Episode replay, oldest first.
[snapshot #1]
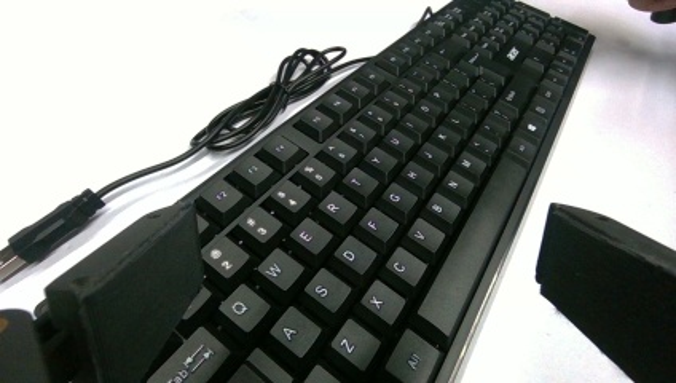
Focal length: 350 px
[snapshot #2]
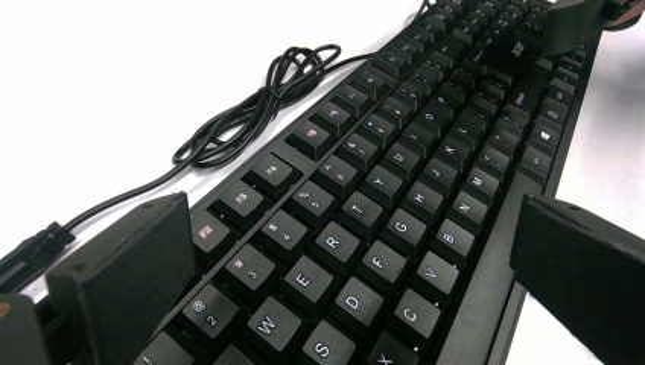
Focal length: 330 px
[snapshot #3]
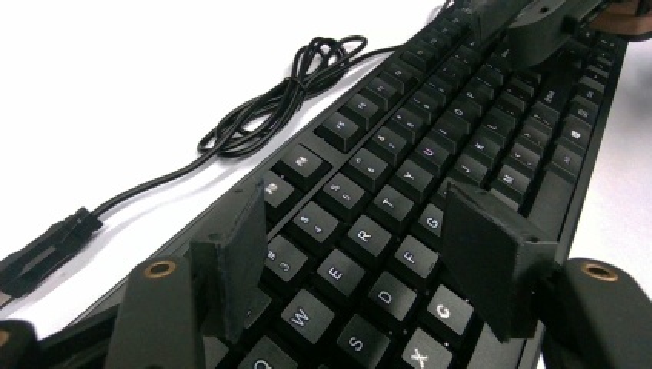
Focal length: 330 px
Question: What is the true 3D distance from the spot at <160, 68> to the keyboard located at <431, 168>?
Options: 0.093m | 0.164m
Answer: 0.164m

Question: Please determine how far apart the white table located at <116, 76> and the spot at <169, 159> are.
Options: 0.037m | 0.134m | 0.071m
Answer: 0.071m

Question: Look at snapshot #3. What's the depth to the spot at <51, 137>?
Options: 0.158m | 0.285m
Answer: 0.158m

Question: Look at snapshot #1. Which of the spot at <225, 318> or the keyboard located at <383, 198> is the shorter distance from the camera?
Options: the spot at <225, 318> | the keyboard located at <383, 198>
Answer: the spot at <225, 318>

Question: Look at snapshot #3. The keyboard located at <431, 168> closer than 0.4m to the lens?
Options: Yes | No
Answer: Yes

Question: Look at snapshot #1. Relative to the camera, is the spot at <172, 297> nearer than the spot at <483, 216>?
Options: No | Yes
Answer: Yes

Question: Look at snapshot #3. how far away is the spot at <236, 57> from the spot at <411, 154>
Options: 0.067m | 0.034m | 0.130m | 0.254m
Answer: 0.130m

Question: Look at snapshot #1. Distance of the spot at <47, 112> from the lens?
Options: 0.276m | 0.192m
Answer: 0.192m

